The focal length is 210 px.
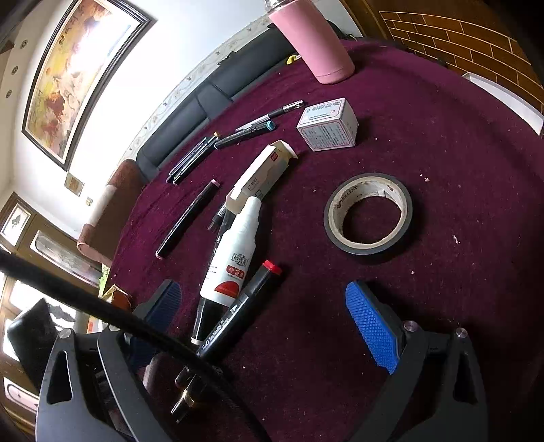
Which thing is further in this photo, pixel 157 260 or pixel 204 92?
pixel 204 92

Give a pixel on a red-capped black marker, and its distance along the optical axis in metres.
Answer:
(245,306), 0.143 metres

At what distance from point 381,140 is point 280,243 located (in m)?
0.124

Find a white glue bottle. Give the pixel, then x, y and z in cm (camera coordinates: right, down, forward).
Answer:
(235, 252), at (-2.0, 2.2, 16.2)

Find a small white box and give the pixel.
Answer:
(328, 124)

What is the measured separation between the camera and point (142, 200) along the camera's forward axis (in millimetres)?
621

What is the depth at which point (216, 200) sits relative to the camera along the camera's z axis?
273mm

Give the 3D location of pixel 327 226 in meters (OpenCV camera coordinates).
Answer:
(0.040, 0.002, 0.124)

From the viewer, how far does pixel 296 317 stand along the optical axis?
0.124 meters

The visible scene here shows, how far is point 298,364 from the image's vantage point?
105 millimetres

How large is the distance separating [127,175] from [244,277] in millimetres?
1834

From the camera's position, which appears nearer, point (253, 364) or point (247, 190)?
point (253, 364)

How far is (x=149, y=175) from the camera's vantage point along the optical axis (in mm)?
1511

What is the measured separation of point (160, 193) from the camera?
0.495 m

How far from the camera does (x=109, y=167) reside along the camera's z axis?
5.520 ft

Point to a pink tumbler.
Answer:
(313, 44)

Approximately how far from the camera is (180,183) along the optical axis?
424mm

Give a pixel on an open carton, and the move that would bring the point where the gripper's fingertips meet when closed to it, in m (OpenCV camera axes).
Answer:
(262,173), offset (0.000, -0.083, 0.065)

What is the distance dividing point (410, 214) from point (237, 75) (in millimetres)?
1356

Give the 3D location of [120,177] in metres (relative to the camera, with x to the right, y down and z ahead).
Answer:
(-1.201, -0.396, 1.467)

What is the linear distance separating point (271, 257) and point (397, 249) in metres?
0.094

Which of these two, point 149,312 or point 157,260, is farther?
point 157,260
